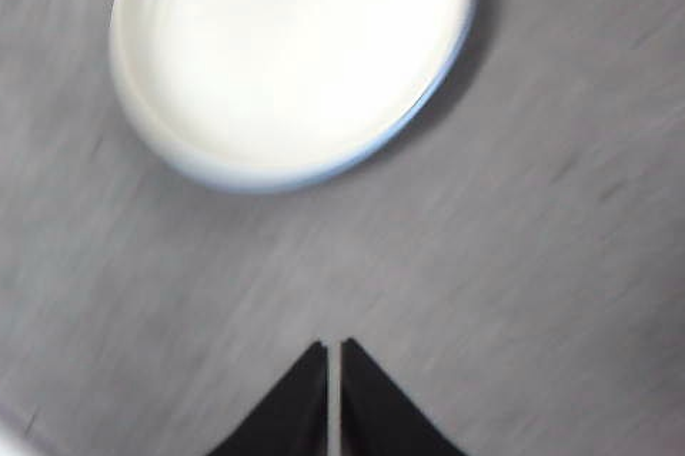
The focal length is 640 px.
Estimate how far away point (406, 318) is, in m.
0.320
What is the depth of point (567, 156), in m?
0.321
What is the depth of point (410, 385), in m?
0.310
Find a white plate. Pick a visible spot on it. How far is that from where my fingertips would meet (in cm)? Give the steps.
Where the fingertips would meet: pixel (336, 361), depth: about 12.3 cm
White plate: pixel (290, 17), depth: about 38.7 cm
Ahead = object depth - fingertip depth = 38.7 - 12.3 = 26.4 cm
Right of the fingertips: about -2.5 cm
Down from the fingertips: about -14.4 cm
Straight-line distance = sqrt(ahead^2 + right^2 + down^2) = sqrt(26.4^2 + (-2.5)^2 + (-14.4)^2) = 30.2 cm
